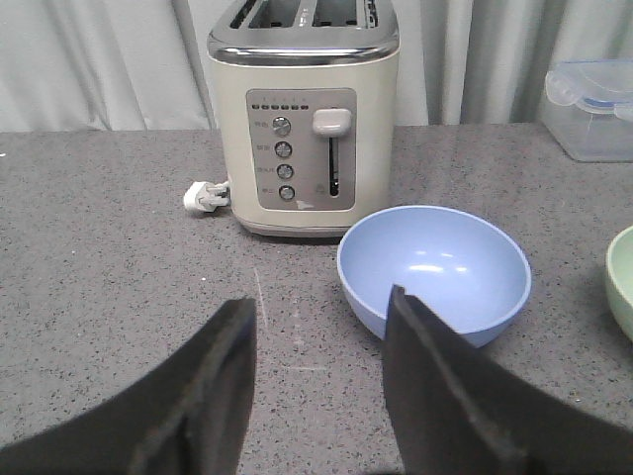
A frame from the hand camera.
Identify whichever of the spot at (115, 103) and the spot at (185, 454) lies farther from the camera.
That would be the spot at (115, 103).
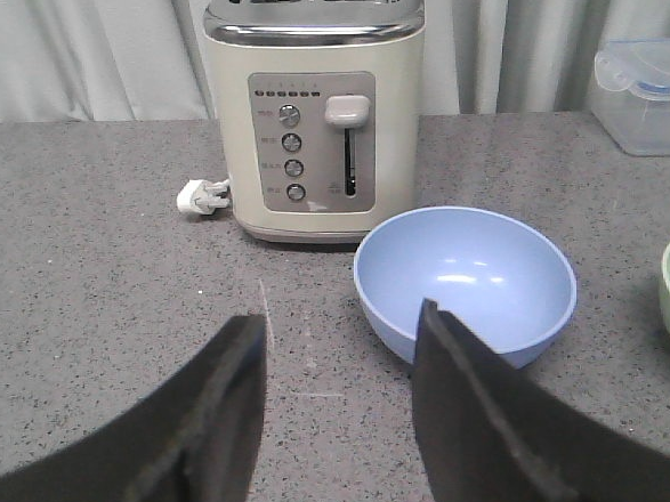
Identify whichever of the spot at (111, 186) and the spot at (355, 37) lies farther from the camera.
That would be the spot at (111, 186).
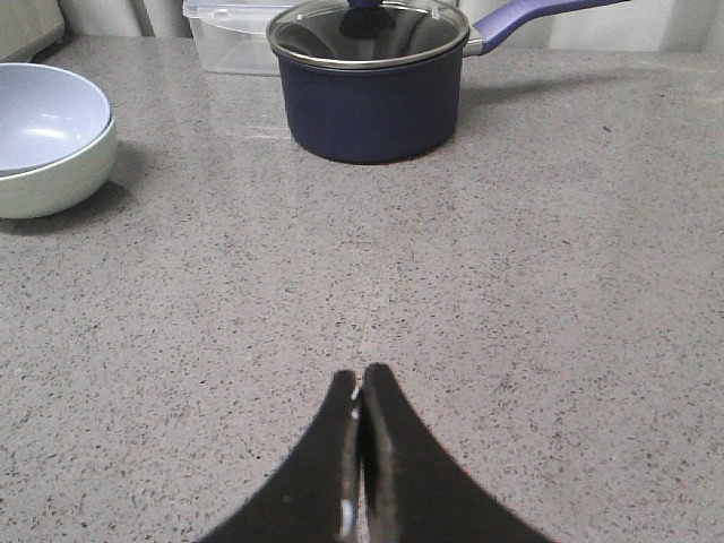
Identify whichever of the spot at (643, 315) and the spot at (661, 199) lies farther from the camera.
That would be the spot at (661, 199).
